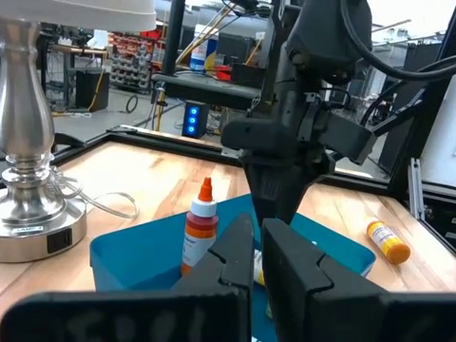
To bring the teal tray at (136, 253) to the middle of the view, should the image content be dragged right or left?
right
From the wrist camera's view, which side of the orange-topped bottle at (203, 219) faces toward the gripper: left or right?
right
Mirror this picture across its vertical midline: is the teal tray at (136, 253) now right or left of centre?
right
